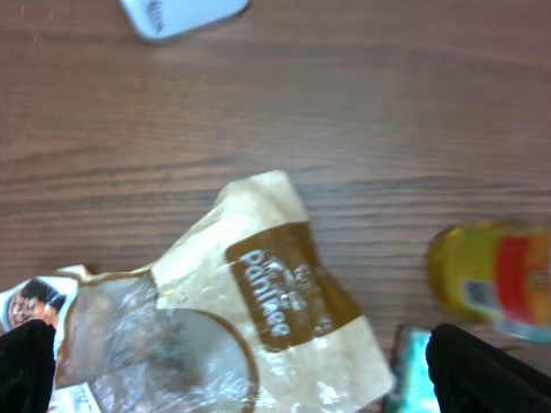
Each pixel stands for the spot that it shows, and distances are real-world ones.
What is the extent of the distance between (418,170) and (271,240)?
0.129 m

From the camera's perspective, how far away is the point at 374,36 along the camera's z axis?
29.4 centimetres

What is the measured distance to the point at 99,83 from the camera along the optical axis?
0.285m

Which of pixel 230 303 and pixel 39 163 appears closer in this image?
pixel 230 303

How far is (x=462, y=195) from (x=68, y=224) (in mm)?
293

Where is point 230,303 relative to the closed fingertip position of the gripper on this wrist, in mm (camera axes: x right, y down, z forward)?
(-21, 24, 127)

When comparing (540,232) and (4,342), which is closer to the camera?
(4,342)

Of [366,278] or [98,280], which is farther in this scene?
[366,278]

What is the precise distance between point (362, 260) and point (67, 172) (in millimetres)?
231

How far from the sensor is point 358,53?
0.958 ft

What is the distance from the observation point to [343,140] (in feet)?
0.927

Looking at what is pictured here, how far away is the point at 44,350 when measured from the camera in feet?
0.274

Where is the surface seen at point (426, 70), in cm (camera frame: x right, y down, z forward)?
(11.5, -10.4, 29.1)

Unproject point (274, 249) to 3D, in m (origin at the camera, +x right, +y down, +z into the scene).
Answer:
(-0.001, 0.026, 0.226)

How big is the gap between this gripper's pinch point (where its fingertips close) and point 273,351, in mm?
132

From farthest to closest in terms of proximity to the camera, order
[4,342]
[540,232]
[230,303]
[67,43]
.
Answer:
1. [67,43]
2. [230,303]
3. [540,232]
4. [4,342]

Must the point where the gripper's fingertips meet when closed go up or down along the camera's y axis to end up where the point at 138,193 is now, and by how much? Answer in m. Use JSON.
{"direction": "up", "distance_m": 0.044}

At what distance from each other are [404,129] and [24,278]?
30.5 cm

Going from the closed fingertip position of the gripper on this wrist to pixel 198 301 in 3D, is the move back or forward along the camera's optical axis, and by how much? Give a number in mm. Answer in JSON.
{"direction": "forward", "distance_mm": 128}

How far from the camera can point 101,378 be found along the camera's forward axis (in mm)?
215

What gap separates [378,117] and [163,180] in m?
0.169

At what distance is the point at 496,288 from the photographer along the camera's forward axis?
0.195m

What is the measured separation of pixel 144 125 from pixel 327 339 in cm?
20.2

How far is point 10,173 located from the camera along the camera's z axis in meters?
0.274

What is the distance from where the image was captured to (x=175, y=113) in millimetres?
283

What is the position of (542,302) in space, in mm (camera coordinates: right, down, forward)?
(114, 41, 166)

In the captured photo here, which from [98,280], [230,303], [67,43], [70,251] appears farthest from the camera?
[67,43]
